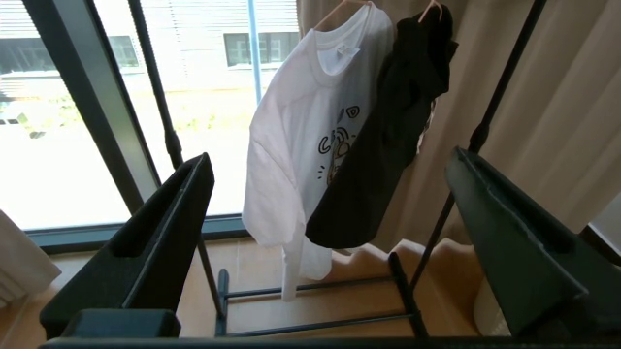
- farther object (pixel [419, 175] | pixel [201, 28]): pixel [419, 175]
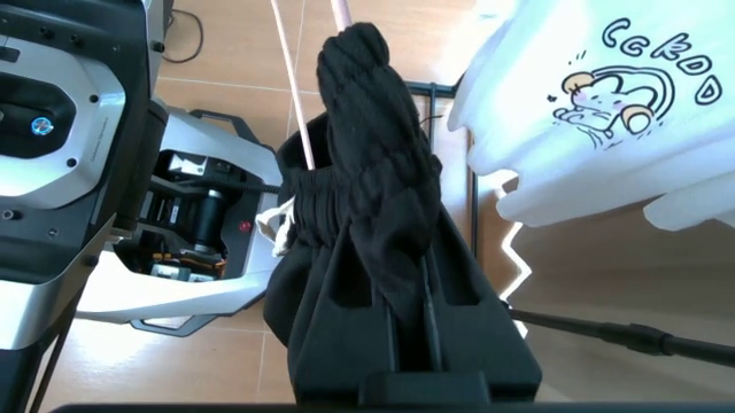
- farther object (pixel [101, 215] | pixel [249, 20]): pixel [249, 20]
